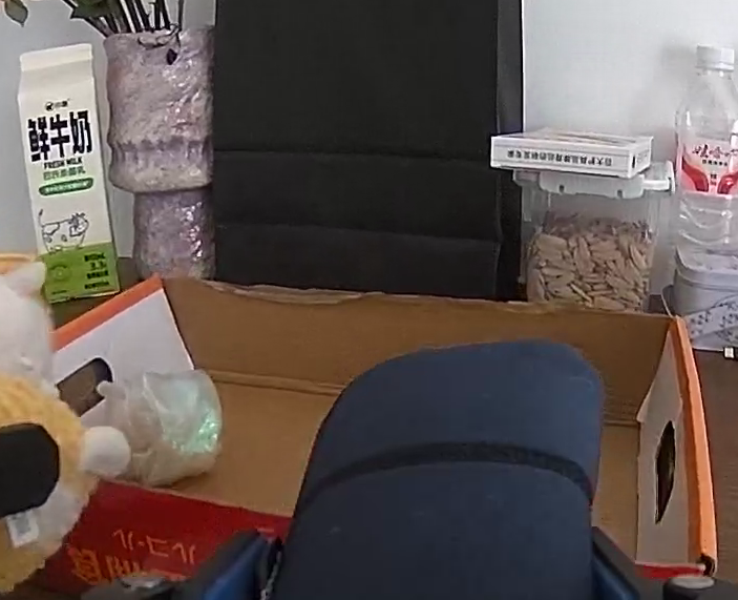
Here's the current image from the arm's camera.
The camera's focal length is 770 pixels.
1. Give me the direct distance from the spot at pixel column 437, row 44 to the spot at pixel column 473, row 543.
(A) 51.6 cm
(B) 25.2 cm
(A) 51.6 cm
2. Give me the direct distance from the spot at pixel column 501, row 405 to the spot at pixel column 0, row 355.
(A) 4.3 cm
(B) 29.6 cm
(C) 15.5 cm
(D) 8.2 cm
(C) 15.5 cm
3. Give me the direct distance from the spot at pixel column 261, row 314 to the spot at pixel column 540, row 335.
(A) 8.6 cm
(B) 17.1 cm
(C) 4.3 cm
(B) 17.1 cm
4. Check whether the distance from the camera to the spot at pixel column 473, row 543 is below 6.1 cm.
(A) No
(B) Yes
(A) No
